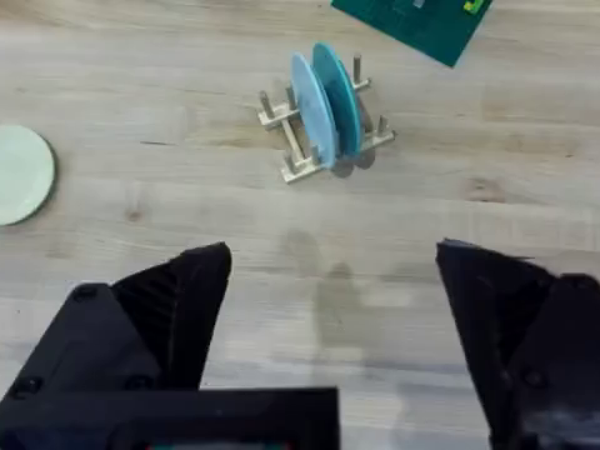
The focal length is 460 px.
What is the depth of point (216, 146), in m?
0.510
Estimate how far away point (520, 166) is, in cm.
49.3
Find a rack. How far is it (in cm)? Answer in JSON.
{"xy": [304, 168], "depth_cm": 48.7}
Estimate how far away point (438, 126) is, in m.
0.504
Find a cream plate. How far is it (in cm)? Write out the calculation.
Location: (4, 174)
Endpoints: (3, 125), (3, 225)
Size in pixels = 225 − 125 = 100 px
Physical size ≈ 11.6 cm
Distance = focal length × physical size / size in pixels = 460 × 11.6 / 100 = 53.4 cm
